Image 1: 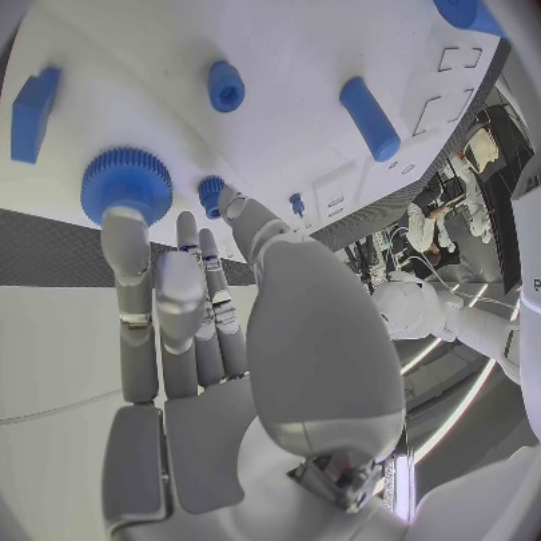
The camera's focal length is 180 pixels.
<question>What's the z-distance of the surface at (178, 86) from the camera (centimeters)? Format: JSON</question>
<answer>{"value_cm": 5.8}</answer>
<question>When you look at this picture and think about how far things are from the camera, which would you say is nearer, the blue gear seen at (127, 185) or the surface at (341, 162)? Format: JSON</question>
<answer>{"value": "blue gear seen at (127, 185)"}</answer>
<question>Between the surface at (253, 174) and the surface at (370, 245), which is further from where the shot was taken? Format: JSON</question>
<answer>{"value": "surface at (370, 245)"}</answer>
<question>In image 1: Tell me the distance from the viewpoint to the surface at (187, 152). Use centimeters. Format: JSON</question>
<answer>{"value_cm": 9.7}</answer>
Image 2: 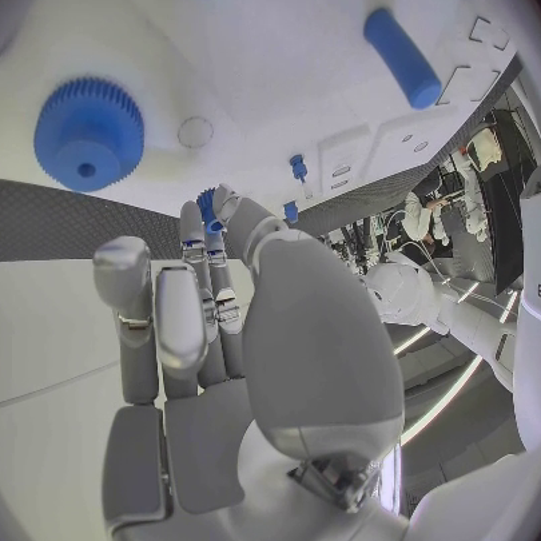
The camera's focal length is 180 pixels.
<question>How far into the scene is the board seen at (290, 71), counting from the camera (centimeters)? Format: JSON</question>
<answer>{"value_cm": 7.6}</answer>
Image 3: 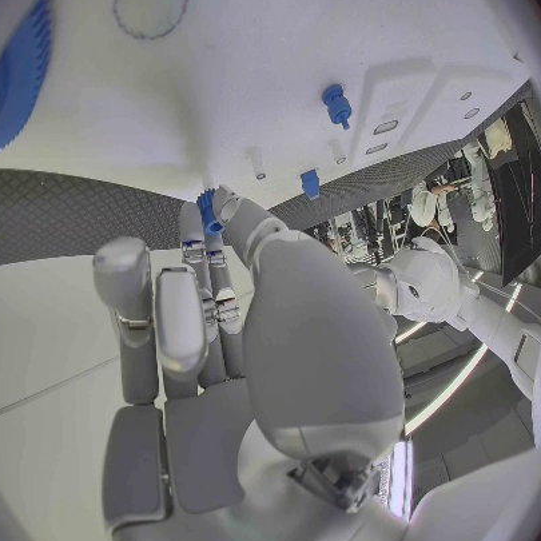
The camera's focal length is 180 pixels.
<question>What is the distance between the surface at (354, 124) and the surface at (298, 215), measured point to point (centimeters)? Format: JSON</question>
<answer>{"value_cm": 28.7}</answer>
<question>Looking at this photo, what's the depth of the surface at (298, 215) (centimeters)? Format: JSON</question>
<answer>{"value_cm": 40.9}</answer>
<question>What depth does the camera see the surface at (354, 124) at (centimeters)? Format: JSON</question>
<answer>{"value_cm": 12.2}</answer>
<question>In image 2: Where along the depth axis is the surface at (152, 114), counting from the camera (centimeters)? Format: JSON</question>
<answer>{"value_cm": 7.2}</answer>
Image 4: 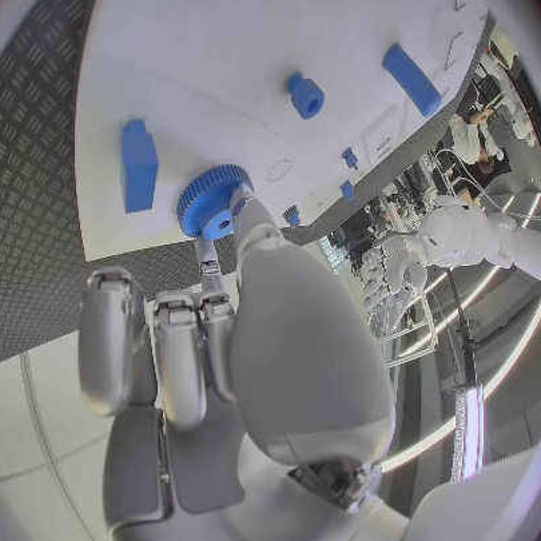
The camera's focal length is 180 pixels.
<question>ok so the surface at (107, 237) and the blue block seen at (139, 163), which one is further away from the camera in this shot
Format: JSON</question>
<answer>{"value": "surface at (107, 237)"}</answer>
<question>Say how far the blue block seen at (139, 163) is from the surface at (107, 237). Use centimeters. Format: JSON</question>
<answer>{"value_cm": 8.4}</answer>
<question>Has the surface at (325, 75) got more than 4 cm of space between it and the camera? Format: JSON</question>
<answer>{"value": true}</answer>
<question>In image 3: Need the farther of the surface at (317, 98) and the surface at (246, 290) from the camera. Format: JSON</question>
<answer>{"value": "surface at (246, 290)"}</answer>
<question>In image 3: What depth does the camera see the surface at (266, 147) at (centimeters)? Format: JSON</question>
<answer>{"value_cm": 13.1}</answer>
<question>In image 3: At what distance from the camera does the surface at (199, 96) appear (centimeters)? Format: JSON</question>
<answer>{"value_cm": 6.8}</answer>
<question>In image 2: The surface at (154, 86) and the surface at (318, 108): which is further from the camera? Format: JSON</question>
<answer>{"value": "surface at (318, 108)"}</answer>
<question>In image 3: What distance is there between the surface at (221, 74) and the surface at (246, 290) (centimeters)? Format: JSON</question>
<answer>{"value_cm": 138.4}</answer>
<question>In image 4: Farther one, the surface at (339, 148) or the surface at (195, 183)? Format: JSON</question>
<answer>{"value": "surface at (339, 148)"}</answer>
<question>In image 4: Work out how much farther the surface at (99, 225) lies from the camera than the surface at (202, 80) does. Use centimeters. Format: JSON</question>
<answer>{"value_cm": 2.5}</answer>
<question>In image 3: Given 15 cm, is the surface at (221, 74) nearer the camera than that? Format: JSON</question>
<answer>{"value": true}</answer>
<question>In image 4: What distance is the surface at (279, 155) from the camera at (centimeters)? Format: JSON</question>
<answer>{"value_cm": 13.5}</answer>
